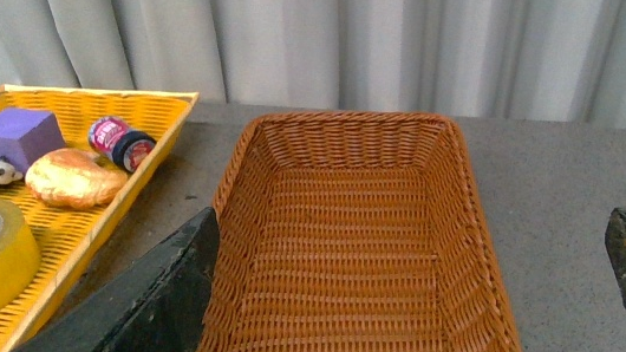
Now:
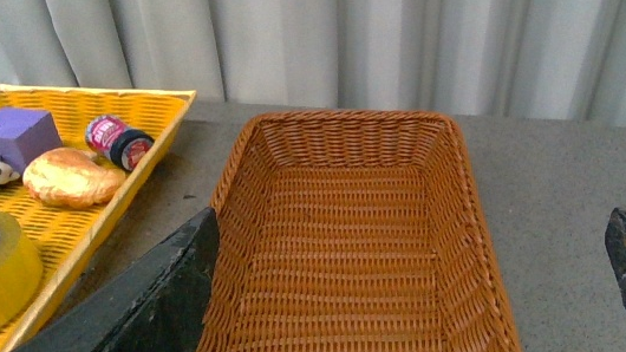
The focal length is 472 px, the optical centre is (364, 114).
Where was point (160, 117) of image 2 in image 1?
[162, 118]
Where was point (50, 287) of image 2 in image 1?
[50, 288]
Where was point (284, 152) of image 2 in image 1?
[285, 153]
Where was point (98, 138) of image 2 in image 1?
[101, 139]
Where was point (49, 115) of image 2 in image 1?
[52, 115]
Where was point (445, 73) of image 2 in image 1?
[446, 75]
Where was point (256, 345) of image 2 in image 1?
[258, 345]
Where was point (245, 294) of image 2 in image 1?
[246, 294]
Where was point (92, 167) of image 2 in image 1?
[94, 168]
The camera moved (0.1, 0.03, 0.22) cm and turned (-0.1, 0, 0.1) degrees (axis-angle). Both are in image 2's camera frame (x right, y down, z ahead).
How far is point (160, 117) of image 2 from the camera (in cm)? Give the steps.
In image 1: (162, 118)
Lens distortion: small
Corrected for the turn = (162, 118) rotated by (0.1, 0, -0.1) degrees = (162, 118)
Parallax in x = 162 - 160 = 2 px, too small to triangulate
Estimated depth ~ 61.0 cm
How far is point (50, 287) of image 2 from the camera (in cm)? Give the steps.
In image 1: (50, 288)
Lens distortion: small
Corrected for the turn = (50, 288) rotated by (0.1, 0, -0.1) degrees = (51, 288)
Parallax in x = 51 - 50 = 1 px, too small to triangulate
Estimated depth ~ 35.4 cm
